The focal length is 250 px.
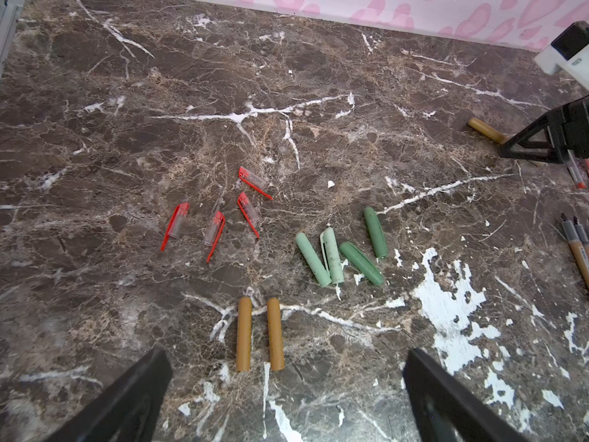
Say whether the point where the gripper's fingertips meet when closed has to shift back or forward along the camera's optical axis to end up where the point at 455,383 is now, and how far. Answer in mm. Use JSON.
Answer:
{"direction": "back", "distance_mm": 20}

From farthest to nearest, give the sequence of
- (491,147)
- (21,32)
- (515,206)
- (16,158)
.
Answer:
1. (491,147)
2. (515,206)
3. (21,32)
4. (16,158)

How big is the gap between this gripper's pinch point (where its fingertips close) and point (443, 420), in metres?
0.05

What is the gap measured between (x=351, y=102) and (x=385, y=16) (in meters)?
0.23

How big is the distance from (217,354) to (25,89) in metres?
0.34

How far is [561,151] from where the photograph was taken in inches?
13.12

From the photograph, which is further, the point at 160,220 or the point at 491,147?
the point at 491,147

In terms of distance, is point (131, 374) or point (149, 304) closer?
point (131, 374)

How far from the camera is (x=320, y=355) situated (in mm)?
250

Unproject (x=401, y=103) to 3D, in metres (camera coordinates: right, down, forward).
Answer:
(0.165, -0.172, 0.394)

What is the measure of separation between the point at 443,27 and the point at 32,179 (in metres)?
0.70

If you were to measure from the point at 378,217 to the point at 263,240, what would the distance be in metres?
0.15

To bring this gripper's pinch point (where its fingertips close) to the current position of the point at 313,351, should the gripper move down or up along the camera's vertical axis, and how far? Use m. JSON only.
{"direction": "down", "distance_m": 0.072}

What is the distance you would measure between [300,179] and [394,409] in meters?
0.25

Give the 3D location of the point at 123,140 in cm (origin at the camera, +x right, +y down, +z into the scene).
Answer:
(-19.2, -8.5, 26.9)

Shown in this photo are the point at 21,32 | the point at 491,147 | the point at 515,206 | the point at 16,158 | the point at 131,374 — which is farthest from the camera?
the point at 491,147

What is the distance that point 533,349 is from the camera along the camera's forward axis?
310 mm

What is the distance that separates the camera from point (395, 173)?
34.7cm

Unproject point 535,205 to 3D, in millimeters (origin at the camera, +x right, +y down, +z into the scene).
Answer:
(364, -22, 391)

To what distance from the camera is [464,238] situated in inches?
13.33

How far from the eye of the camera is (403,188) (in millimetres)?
342

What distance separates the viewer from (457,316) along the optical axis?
30.0 centimetres

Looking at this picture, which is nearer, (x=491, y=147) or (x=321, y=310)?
(x=321, y=310)

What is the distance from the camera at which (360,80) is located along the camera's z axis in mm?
390

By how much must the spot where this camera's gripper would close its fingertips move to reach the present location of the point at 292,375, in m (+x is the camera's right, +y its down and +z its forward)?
(0.002, 0.088, 0.144)

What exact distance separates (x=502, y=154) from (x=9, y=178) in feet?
2.05

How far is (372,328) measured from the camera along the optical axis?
271 mm
